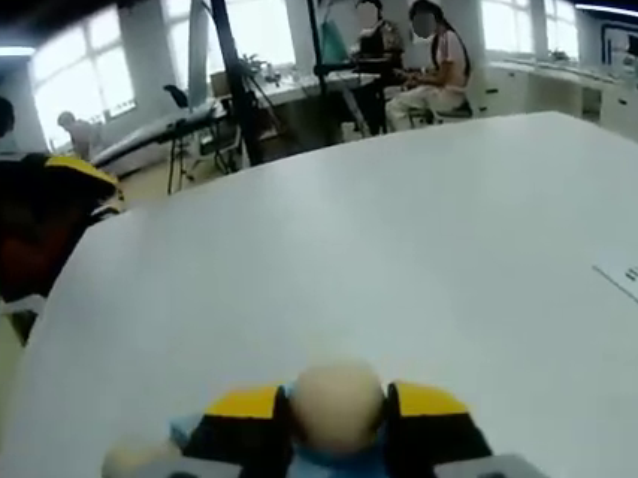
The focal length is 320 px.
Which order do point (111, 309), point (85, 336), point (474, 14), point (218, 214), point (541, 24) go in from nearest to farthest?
point (85, 336) < point (111, 309) < point (218, 214) < point (474, 14) < point (541, 24)

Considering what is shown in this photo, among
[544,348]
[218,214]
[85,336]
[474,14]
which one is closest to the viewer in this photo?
[544,348]

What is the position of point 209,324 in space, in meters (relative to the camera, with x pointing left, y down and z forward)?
(0.085, 0.066, 0.226)

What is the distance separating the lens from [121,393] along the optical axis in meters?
0.17

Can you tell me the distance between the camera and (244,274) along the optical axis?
0.27 m

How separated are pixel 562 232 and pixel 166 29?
15.096 feet

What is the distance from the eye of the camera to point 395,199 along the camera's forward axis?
0.34 m

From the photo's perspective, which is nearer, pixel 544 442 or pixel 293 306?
pixel 544 442

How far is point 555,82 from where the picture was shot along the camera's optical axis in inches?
78.72

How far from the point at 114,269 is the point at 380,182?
1.145 feet

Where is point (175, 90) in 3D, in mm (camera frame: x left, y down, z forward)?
(965, -982, 1761)

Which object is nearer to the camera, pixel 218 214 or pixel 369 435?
pixel 369 435

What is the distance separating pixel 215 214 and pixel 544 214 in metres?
0.39

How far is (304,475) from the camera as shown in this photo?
0.10m

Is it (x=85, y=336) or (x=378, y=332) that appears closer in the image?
(x=378, y=332)

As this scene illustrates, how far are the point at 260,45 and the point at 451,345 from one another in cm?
431.9

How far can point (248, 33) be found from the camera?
338.5 cm

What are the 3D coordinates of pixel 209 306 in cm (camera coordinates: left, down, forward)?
(9.0, 5.6, 24.3)

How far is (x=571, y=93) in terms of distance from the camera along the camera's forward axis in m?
2.08

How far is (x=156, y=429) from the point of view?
0.495 feet

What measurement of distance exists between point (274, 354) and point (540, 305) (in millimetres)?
188

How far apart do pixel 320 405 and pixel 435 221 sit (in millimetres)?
233

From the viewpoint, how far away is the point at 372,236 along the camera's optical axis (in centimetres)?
28.8
